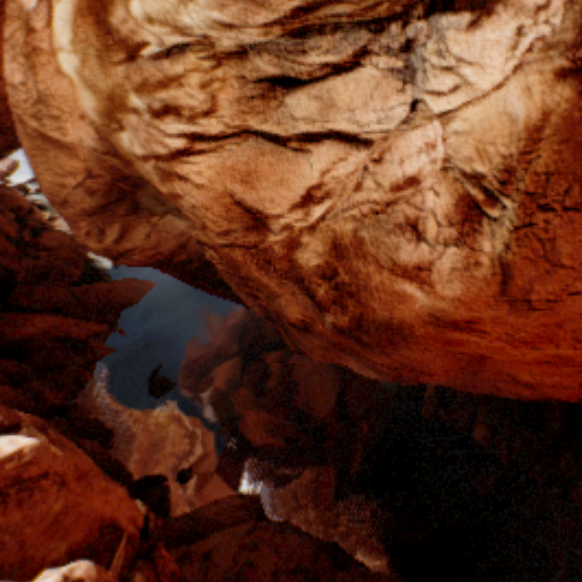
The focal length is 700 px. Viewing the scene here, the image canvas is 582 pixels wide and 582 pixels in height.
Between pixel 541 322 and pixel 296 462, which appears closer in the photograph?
pixel 541 322

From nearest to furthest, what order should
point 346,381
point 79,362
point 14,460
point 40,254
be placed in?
1. point 14,460
2. point 346,381
3. point 79,362
4. point 40,254

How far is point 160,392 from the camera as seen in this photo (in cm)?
4017

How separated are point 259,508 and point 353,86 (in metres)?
21.8

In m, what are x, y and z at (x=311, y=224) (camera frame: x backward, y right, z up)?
(-15.95, 0.53, 1.58)

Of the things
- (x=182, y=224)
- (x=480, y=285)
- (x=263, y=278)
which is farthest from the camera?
(x=182, y=224)

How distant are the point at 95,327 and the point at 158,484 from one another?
14.7 meters

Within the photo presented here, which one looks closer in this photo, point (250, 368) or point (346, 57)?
point (346, 57)

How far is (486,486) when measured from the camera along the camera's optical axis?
101 ft

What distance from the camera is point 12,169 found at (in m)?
74.2

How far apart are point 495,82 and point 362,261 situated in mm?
4892

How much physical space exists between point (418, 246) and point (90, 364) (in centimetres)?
3273

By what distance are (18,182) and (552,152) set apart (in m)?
63.7

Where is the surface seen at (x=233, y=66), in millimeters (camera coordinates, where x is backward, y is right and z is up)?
(-16023, -1300, 5252)

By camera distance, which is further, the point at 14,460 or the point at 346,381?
the point at 346,381

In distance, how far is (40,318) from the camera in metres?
44.6

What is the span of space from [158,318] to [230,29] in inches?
1288

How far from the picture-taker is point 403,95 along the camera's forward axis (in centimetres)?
1444

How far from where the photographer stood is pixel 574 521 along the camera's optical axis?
93.5ft

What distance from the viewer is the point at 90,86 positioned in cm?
1836

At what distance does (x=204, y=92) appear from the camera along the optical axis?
16451 millimetres

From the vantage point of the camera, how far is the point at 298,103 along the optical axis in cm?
1557

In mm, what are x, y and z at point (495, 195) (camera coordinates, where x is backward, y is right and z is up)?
(-13513, 4114, 1929)
